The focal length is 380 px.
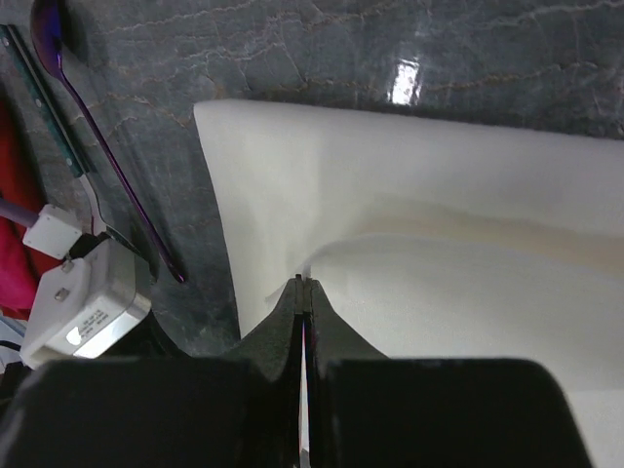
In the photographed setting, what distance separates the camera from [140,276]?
180 mm

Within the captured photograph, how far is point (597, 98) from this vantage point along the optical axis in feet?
0.400

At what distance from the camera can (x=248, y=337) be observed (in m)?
0.091

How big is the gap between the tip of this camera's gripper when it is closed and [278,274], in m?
0.060

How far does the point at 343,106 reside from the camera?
0.168 meters

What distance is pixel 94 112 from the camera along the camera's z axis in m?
0.261

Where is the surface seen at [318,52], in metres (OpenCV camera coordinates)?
(0.004, -0.079, 0.164)

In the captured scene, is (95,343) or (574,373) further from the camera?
(95,343)

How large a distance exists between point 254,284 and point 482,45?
0.519ft

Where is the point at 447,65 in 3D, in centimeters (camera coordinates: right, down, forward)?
(5.1, -6.3, 14.0)

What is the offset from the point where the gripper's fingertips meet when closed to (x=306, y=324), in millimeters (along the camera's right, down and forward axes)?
(1, 3, -48)

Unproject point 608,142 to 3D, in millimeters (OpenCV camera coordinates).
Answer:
(94, -29, 119)

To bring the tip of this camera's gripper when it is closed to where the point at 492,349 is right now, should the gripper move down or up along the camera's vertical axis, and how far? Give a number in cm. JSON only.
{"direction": "down", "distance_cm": 2.7}

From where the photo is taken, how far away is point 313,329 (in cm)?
9.5

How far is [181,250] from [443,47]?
207 millimetres

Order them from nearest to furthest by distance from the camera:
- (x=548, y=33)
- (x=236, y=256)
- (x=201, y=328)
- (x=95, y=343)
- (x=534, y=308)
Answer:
1. (x=548, y=33)
2. (x=534, y=308)
3. (x=95, y=343)
4. (x=236, y=256)
5. (x=201, y=328)

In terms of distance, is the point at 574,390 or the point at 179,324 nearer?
the point at 574,390

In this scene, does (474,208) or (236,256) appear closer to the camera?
(474,208)

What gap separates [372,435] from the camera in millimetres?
30

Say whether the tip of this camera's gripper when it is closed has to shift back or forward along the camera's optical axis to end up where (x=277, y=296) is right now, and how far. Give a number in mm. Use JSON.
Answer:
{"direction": "forward", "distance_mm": 66}

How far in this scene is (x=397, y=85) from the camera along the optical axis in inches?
5.99

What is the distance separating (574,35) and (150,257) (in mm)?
284

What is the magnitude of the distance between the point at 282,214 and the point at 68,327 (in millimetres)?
104

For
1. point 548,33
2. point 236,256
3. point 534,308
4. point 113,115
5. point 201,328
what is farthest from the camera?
point 201,328

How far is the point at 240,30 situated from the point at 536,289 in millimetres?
171

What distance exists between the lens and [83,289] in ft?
0.524

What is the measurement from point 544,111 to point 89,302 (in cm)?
18.7
